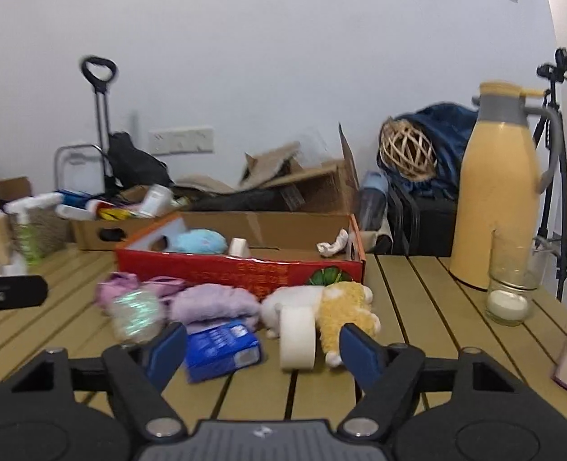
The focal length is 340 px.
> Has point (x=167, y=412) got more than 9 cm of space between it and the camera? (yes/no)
No
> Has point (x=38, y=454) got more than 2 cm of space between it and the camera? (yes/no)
Yes
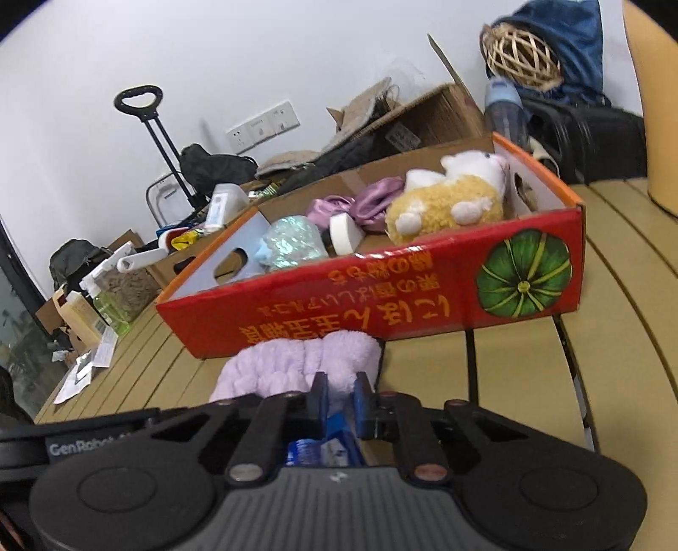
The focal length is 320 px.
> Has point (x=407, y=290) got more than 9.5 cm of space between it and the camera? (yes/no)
Yes
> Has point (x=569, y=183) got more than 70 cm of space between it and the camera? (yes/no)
No
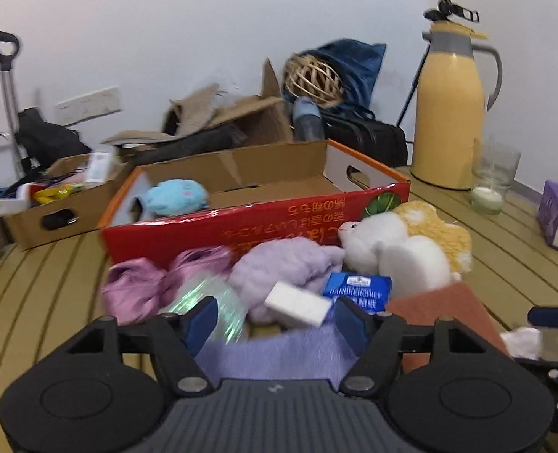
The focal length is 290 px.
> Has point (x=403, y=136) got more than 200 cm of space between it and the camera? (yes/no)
No
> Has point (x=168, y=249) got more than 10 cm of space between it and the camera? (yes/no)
Yes
